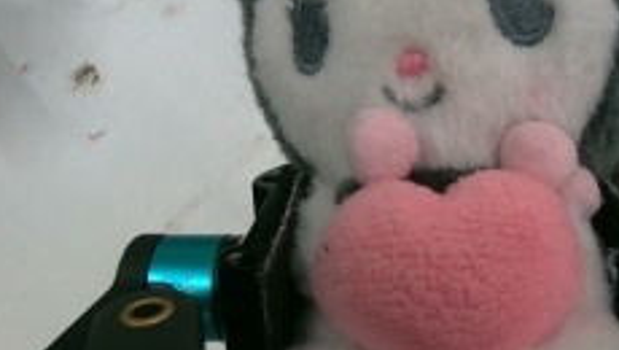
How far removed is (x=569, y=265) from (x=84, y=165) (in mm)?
350

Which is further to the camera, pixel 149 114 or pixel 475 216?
pixel 149 114

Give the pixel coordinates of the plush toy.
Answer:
(458, 195)

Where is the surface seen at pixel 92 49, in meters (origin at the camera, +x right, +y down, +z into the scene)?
(-0.148, -0.086, 0.426)

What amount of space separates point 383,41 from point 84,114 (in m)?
0.358

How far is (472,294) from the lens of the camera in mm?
61

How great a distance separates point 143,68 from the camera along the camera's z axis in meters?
0.402

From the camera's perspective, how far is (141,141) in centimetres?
37.1

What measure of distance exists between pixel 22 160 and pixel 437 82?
0.372m

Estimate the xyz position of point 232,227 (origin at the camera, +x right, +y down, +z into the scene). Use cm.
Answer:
(-4.0, 2.8, 32.0)

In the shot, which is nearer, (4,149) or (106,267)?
(106,267)

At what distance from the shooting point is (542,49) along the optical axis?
69 millimetres

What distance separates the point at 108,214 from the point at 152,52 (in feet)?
0.395

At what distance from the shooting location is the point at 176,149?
360 millimetres

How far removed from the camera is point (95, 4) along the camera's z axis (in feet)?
1.482

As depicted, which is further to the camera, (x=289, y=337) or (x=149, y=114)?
(x=149, y=114)

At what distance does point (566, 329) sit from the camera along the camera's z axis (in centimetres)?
6.5

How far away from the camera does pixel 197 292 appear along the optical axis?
8.1 cm
